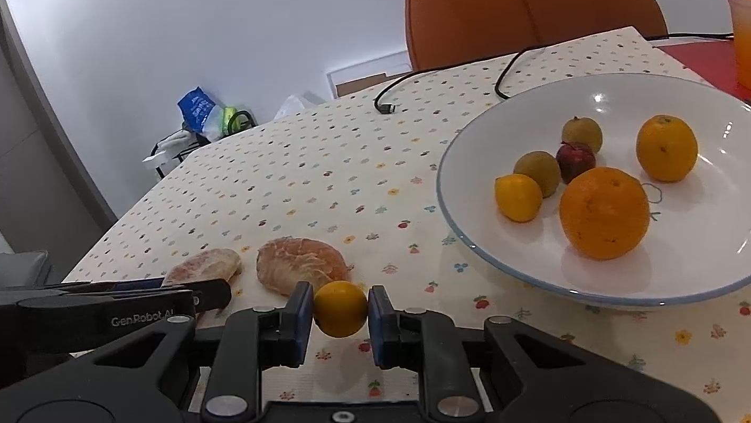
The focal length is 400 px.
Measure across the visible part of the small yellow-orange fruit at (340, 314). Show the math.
True span: about 2.0 cm
Edge pixels: (340, 281), (340, 338)
Apparent span = 338 - 281 = 57 px
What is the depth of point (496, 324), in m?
0.09
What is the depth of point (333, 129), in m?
0.45
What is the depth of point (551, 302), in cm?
15.3
